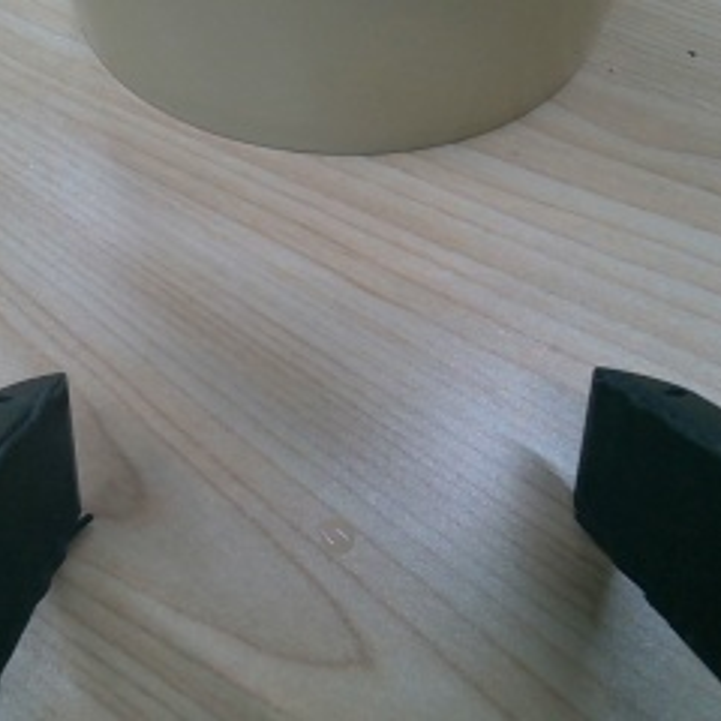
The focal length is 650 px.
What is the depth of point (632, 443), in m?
0.077
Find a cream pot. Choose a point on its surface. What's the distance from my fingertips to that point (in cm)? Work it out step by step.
Where the fingertips would meet: at (323, 410), depth ≈ 11.2 cm
Cream pot: at (343, 67), depth ≈ 12.1 cm
Ahead = object depth − fingertip depth = 12.1 − 11.2 = 0.9 cm
Right of the fingertips ≈ 0.5 cm
Down from the fingertips ≈ -6.3 cm
Total distance = √(ahead² + right² + down²) = √(0.9² + 0.5² + (-6.3)²) = 6.4 cm
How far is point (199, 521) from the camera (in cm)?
10.2
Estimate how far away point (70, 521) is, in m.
0.097
